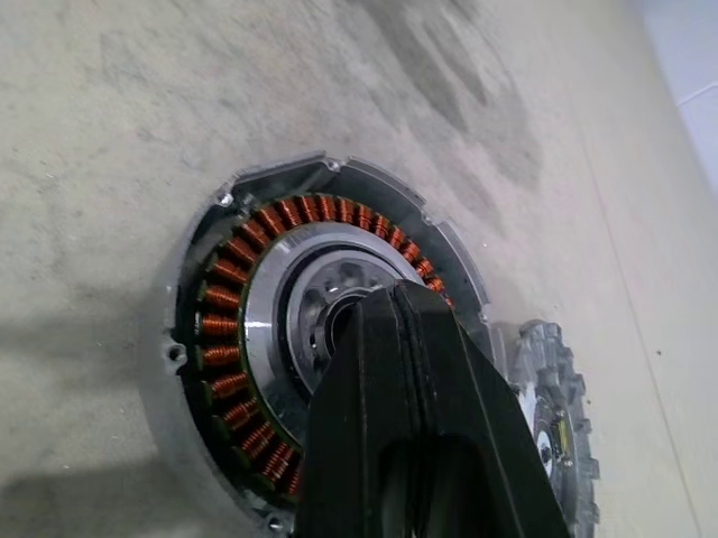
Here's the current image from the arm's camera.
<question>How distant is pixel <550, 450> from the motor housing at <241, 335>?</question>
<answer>Estimated: 12.1 centimetres.</answer>
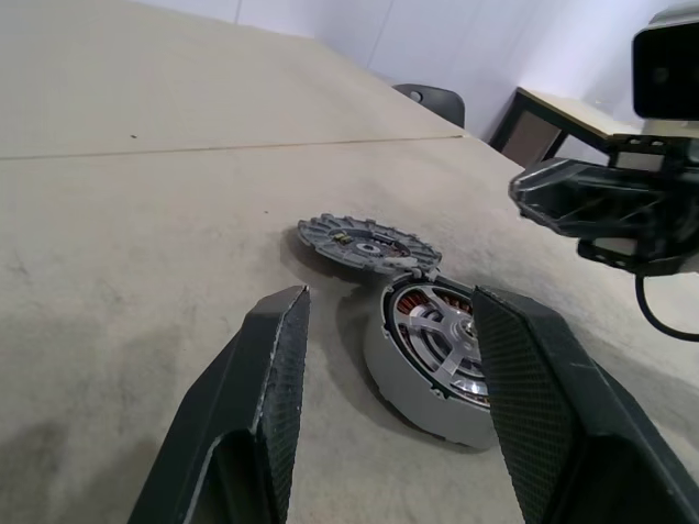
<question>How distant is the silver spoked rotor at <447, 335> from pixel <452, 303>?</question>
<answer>Estimated: 3.1 centimetres.</answer>
